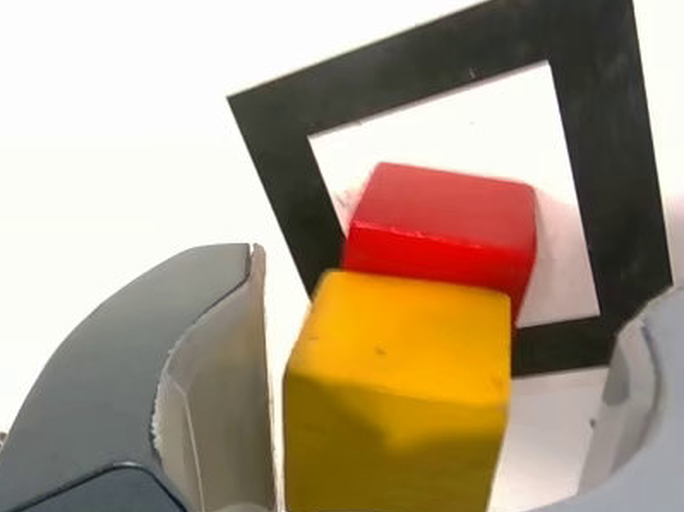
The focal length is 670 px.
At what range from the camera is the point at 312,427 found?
0.405ft

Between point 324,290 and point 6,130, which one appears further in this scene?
point 6,130

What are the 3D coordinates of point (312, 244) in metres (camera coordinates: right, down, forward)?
(-0.009, -0.003, 0.199)

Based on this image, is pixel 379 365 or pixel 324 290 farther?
pixel 324 290

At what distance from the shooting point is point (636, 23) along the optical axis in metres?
0.159

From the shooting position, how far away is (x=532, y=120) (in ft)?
0.564

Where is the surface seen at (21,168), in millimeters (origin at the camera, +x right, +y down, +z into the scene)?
(-103, -28, 207)

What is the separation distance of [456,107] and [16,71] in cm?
12.7

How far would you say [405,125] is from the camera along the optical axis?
0.585 ft

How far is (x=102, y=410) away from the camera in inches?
3.01

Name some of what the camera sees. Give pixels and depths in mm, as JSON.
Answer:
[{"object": "yellow cube", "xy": [396, 401], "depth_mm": 118}, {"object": "red cube", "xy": [444, 228], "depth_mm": 152}]

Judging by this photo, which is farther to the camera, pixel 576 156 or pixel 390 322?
pixel 576 156

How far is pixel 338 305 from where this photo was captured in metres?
0.139

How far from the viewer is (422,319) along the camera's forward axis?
0.136 m

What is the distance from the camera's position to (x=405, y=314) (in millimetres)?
137

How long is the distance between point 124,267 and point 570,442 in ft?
0.504

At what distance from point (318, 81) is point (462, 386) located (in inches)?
3.68

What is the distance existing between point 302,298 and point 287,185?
0.123 feet
